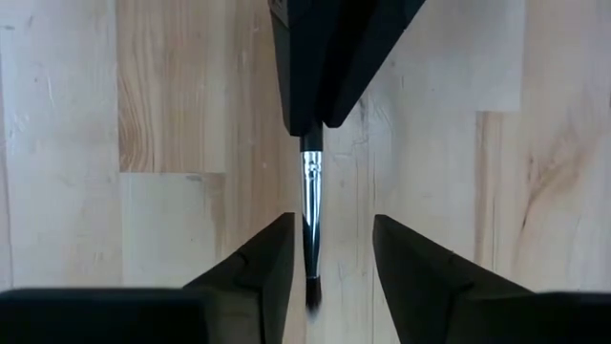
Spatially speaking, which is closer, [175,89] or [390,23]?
[390,23]

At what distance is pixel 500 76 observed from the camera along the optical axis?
138 millimetres

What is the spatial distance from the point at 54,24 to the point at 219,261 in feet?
0.384

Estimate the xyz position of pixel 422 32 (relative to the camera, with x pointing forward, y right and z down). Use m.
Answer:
(0.134, 0.051, -0.061)

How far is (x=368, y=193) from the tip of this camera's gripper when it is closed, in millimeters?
34

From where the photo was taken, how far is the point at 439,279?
6.3cm

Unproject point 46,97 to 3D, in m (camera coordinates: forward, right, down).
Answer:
(0.125, -0.105, -0.031)

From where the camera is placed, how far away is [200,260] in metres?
0.134

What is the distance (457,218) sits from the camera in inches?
5.55

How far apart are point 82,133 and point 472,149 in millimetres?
168

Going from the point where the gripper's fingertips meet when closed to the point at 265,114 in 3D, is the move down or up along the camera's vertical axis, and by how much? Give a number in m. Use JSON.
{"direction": "up", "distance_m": 0.044}

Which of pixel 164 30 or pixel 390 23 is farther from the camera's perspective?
pixel 164 30

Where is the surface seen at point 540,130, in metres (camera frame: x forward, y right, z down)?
(0.141, 0.108, -0.020)

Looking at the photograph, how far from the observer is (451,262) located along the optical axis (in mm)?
70

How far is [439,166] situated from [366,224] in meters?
0.042

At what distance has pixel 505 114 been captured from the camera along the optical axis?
0.140 metres

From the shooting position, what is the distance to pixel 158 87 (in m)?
0.128

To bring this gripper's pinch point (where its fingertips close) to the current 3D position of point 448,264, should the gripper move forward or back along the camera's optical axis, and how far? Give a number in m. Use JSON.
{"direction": "back", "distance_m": 0.040}

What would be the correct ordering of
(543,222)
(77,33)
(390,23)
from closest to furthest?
(390,23), (77,33), (543,222)

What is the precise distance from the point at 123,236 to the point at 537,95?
0.636 feet

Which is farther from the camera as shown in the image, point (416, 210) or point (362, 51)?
point (416, 210)

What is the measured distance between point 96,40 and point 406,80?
0.130 meters

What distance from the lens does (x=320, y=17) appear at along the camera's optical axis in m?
0.074

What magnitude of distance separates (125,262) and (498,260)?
6.61 inches

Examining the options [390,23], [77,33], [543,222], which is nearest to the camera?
[390,23]

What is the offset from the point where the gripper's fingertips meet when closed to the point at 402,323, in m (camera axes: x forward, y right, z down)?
(-0.027, 0.015, 0.021)

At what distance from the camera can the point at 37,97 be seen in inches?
4.91
